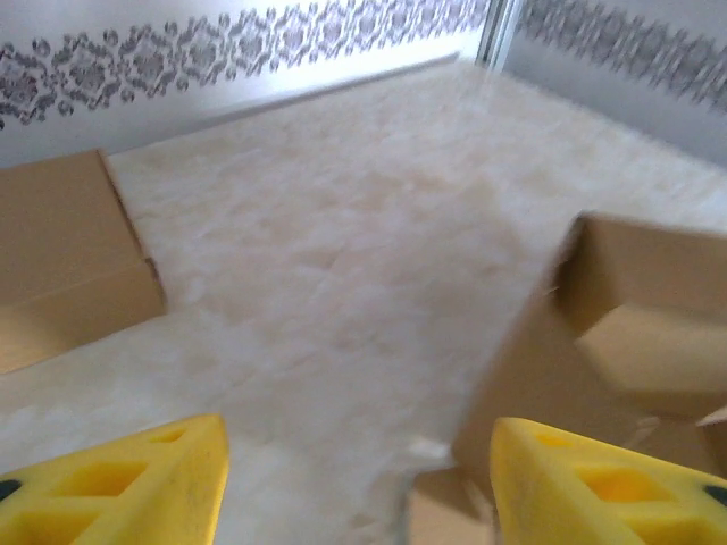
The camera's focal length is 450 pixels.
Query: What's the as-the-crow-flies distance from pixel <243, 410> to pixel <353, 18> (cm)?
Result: Roughly 52.8 centimeters
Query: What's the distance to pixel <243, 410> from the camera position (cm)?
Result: Roughly 27.8 centimeters
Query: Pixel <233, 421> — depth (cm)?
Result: Roughly 27.2 centimeters
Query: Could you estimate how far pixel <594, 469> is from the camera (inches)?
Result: Roughly 2.8 inches
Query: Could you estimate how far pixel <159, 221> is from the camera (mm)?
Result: Roughly 393 millimeters
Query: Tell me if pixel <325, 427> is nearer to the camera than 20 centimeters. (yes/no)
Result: No
